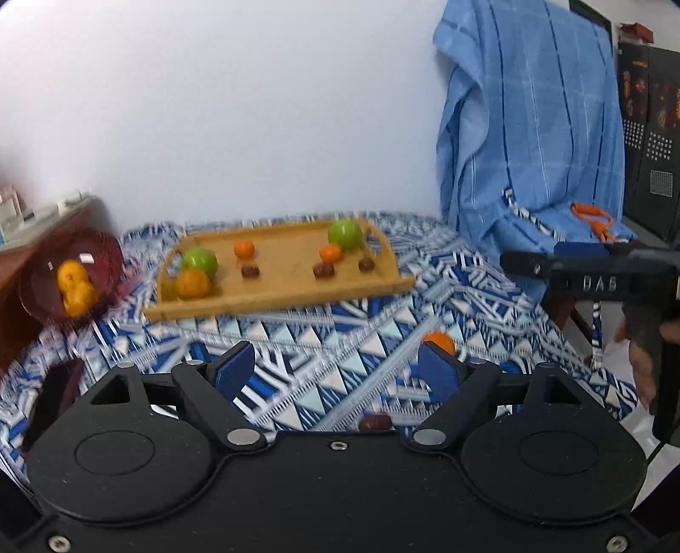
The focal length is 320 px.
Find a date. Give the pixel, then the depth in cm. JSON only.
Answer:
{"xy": [375, 422], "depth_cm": 25.8}

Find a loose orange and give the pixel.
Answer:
(440,340)

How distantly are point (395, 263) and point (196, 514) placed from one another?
1.406 feet

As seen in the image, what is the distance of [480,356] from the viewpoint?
0.341 metres

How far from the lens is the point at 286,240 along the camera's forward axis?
575 mm

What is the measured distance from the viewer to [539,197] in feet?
2.162

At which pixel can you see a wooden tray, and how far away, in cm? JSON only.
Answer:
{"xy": [276, 304], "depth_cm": 40.2}

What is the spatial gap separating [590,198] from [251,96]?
0.987 m

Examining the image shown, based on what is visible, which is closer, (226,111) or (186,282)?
(186,282)

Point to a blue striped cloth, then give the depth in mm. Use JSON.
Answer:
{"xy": [531, 128], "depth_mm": 640}

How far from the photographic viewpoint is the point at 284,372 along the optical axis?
0.323m

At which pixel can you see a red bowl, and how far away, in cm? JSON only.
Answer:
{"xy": [102, 255], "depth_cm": 45.9}

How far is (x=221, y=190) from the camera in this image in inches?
28.71

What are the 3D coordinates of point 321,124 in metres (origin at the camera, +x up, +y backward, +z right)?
(0.341, -0.695, -0.039)

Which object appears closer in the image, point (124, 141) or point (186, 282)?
point (186, 282)

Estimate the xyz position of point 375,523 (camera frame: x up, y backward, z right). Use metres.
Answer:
(-0.041, -0.038, 0.006)

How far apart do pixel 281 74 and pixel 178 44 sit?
268 mm

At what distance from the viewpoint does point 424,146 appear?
763 mm

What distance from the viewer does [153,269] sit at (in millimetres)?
516

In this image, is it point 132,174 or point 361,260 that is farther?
point 132,174

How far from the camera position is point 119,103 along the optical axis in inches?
21.98

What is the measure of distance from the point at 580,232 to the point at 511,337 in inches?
15.58
